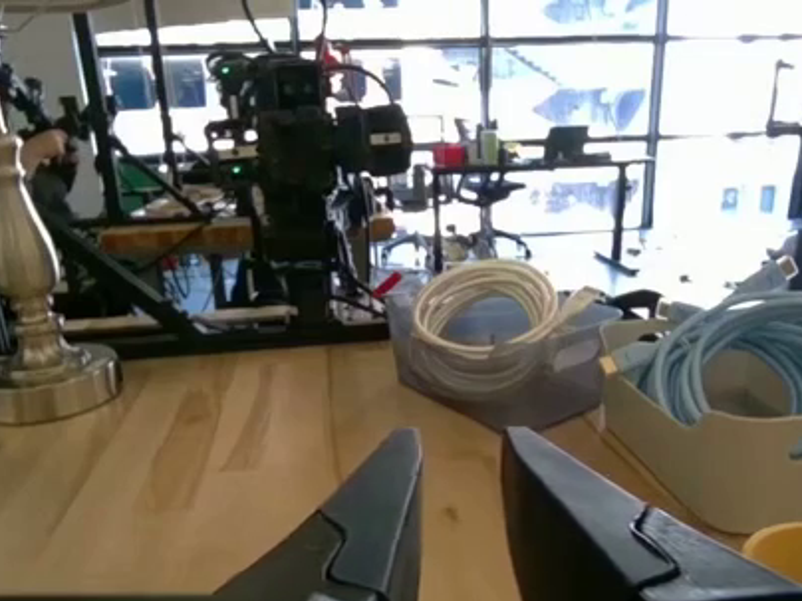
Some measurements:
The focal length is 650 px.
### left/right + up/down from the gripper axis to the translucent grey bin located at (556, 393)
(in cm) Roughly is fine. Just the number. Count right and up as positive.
[11, -17]

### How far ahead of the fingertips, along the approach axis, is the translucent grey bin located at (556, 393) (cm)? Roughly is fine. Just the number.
40

